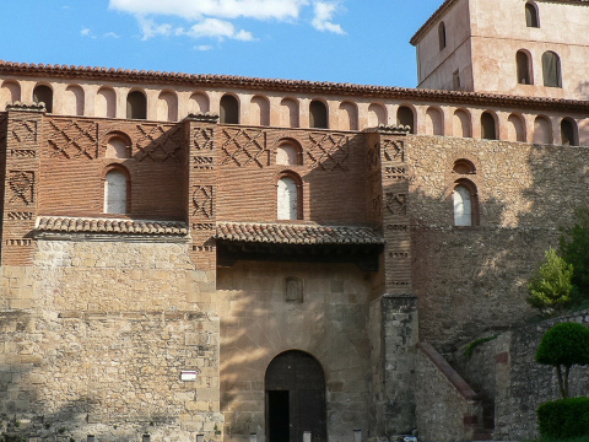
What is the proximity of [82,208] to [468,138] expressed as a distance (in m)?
9.94

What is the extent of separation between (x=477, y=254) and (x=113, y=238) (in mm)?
8967

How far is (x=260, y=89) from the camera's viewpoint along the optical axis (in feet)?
79.8

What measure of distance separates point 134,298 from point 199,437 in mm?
3286

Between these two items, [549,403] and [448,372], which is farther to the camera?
[448,372]

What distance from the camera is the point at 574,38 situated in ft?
95.4

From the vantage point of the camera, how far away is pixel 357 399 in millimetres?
22604

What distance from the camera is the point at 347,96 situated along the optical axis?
81.4 feet

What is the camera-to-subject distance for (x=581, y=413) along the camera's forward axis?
13382 millimetres

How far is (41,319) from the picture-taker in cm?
2042

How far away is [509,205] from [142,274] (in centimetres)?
956

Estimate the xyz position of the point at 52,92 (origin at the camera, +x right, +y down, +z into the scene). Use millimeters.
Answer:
(-5817, -3079, 23427)

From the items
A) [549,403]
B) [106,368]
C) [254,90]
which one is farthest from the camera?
[254,90]

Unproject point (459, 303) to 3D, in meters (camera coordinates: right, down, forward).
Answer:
(4.03, 2.02, 23.69)

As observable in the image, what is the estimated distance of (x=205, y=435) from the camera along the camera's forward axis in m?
20.5

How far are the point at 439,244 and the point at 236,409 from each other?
6476 mm

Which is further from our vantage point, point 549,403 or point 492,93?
point 492,93

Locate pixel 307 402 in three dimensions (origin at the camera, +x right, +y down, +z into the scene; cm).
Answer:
(30, 417, 2240)

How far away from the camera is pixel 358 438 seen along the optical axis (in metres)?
20.6

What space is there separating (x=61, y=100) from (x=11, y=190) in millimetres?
3219

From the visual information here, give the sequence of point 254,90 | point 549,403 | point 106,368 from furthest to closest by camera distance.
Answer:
point 254,90, point 106,368, point 549,403

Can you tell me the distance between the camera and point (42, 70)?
23.3 metres
